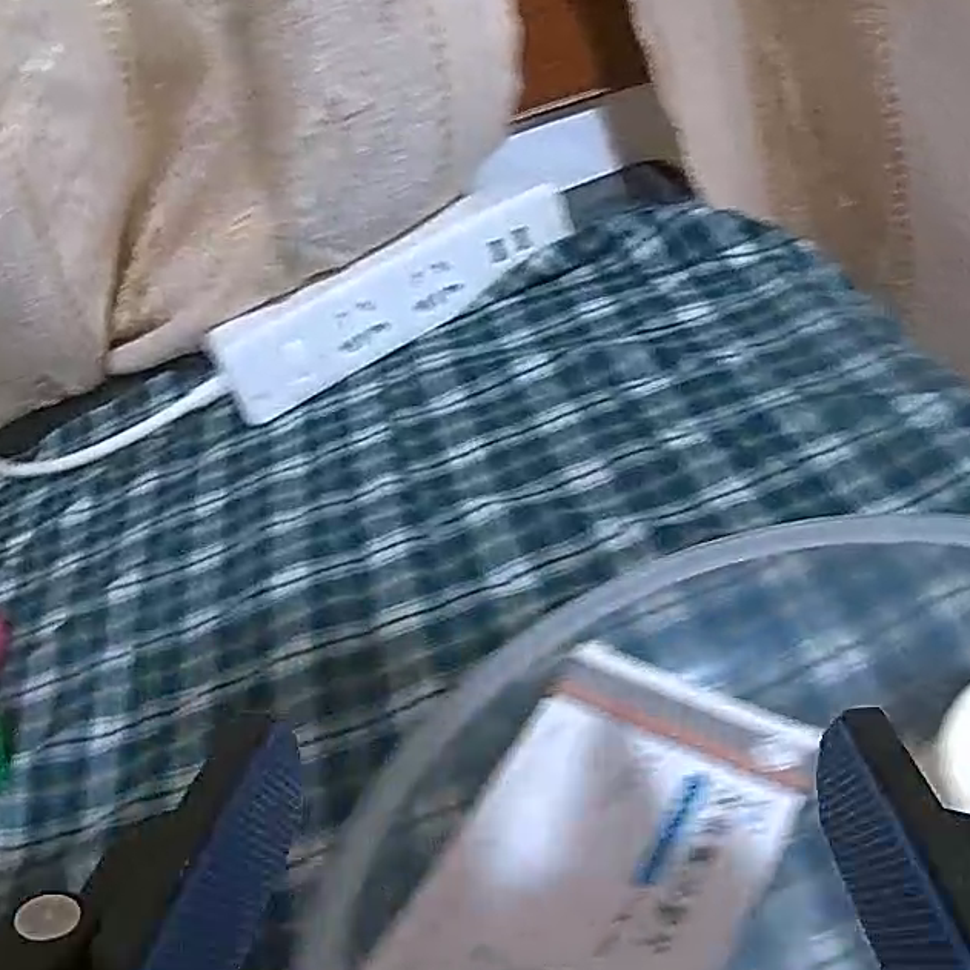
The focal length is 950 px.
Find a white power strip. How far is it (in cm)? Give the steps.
Position in the image: (282, 355)
Opposite edges: (375, 253), (418, 335)
Size in the image = sqrt((418 - 375)^2 + (335 - 253)^2) = 93 px
Actual size ≈ 4.5 cm
Distance = focal length * actual size / size in the image = 950 * 4.5 / 93 = 46.0 cm
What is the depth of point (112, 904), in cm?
7.4
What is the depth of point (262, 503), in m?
0.377
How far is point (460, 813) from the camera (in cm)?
20.4
